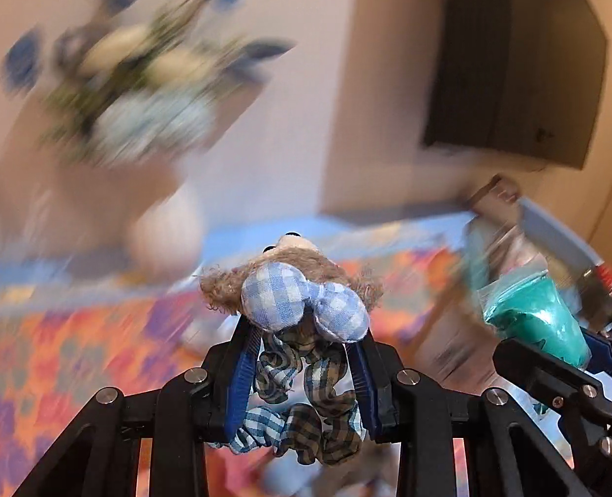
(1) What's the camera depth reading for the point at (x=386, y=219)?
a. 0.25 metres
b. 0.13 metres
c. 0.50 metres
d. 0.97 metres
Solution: c
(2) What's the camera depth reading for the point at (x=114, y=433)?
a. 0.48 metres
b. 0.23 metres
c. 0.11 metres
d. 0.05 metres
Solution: d
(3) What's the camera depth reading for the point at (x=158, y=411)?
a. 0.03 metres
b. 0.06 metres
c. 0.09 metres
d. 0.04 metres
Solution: b
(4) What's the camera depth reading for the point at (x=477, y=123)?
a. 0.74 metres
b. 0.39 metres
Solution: b
